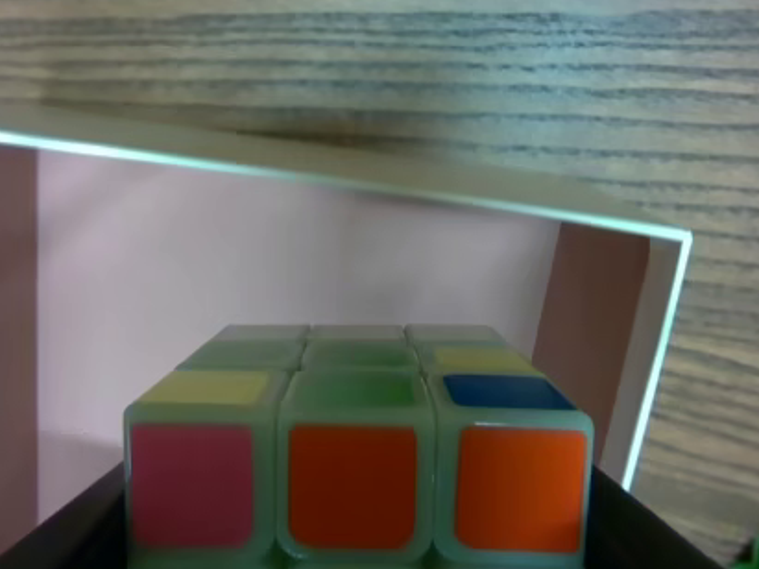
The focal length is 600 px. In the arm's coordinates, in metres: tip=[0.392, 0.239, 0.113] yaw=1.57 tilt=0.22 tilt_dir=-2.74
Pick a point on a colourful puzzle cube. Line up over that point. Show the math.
Colourful puzzle cube: pixel (357, 451)
Where the gripper would land: (347, 478)
Error right in the picture: about 0.004 m
Error up in the picture: about 0.018 m
Picture right, in the arm's axes = (cos(yaw), sin(yaw)) = (cos(1.57), sin(1.57)) = (0.001, 1.000)
Picture up, in the arm's axes = (-sin(yaw), cos(yaw)) = (-1.000, 0.001)
Move = error right * picture right + error up * picture up = 0.004 * (0.001, 1.000) + 0.018 * (-1.000, 0.001) = (-0.018, 0.004) m
Goal = tip + move = (0.392, 0.239) + (-0.018, 0.004) = (0.374, 0.243) m
Length of the move = sqrt((-0.018)^2 + 0.004^2) = 0.018 m
Lined up to begin with (within 0.02 m)? 0.018 < 0.02, so yes
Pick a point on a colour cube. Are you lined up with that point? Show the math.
Colour cube: pixel (512, 429)
Where the gripper would land: (347, 478)
Error right in the picture: about 0.021 m
Error up in the picture: about 0.021 m
Picture right, in the arm's axes = (cos(yaw), sin(yaw)) = (cos(1.57), sin(1.57)) = (0.001, 1.000)
Picture up, in the arm's axes = (-sin(yaw), cos(yaw)) = (-1.000, 0.001)
Move = error right * picture right + error up * picture up = 0.021 * (0.001, 1.000) + 0.021 * (-1.000, 0.001) = (-0.021, 0.021) m
Goal = tip + move = (0.392, 0.239) + (-0.021, 0.021) = (0.371, 0.260) m
Length of the move = sqrt((-0.021)^2 + 0.021^2) = 0.030 m
Lined up (within 0.02 m)? 0.030 >= 0.02, so no
